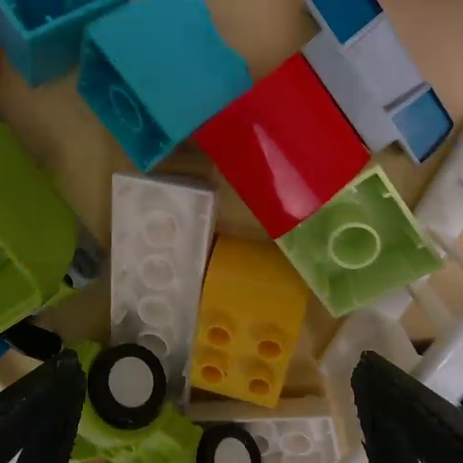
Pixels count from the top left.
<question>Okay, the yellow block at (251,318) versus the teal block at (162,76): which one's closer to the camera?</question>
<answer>teal block</answer>
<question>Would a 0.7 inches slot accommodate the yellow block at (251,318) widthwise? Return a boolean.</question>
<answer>false</answer>
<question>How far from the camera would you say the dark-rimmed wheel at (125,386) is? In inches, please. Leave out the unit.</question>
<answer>5.0</answer>
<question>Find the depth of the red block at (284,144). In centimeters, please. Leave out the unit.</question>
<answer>9.0</answer>
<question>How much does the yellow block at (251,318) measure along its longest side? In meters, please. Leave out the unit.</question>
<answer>0.056</answer>
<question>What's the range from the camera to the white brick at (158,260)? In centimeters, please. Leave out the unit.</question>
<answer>12.4</answer>
